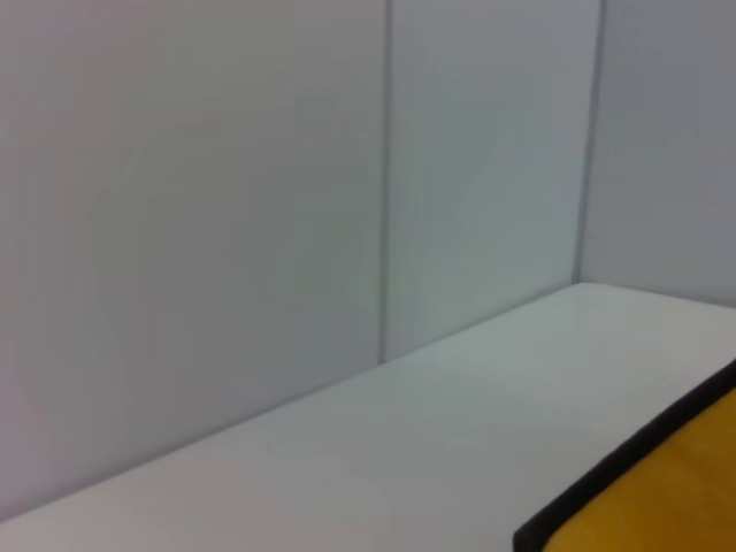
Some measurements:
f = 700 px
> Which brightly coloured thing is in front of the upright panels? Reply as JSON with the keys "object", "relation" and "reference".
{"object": "yellow item with a black edge", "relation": "in front of", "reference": "upright panels"}
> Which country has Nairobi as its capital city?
Kenya
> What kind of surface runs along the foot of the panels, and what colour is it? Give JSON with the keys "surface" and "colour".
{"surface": "smooth flat top", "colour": "white"}
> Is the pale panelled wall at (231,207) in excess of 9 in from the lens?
yes
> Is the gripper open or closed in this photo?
No gripper jaws can be clearly seen, so it isn't possible to tell.
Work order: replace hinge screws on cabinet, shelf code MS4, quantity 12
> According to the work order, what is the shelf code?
MS4
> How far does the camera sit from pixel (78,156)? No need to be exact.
about 16 in
